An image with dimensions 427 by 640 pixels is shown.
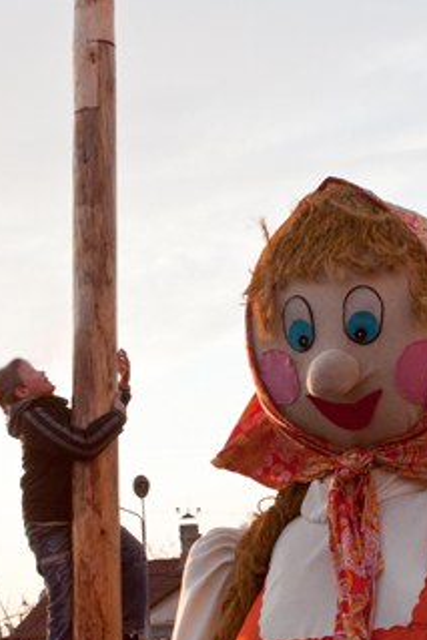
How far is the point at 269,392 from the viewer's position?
347 centimetres

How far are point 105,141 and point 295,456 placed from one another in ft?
6.82

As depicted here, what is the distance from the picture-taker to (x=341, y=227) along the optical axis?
3436 mm

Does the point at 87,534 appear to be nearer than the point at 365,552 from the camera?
No

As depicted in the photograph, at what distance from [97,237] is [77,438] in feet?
2.54

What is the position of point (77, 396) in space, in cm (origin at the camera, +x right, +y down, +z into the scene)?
(-50, 28, 511)

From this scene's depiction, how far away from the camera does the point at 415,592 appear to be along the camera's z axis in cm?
311

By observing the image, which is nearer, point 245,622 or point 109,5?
point 245,622

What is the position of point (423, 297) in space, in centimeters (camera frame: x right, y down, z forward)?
(51, -5, 332)

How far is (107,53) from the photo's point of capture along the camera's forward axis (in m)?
5.39

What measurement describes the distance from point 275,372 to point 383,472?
1.19 feet

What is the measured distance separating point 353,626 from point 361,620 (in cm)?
3

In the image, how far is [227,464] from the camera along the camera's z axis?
12.2 ft

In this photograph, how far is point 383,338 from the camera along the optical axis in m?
3.32

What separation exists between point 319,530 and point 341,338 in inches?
18.8

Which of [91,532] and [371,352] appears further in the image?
[91,532]

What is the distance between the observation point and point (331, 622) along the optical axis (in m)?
3.14

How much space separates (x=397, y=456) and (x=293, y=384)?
1.02ft

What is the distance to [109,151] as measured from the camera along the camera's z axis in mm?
5301

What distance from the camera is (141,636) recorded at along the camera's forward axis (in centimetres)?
600

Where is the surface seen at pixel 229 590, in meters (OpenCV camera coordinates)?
(0.04, 0.69, 3.54)
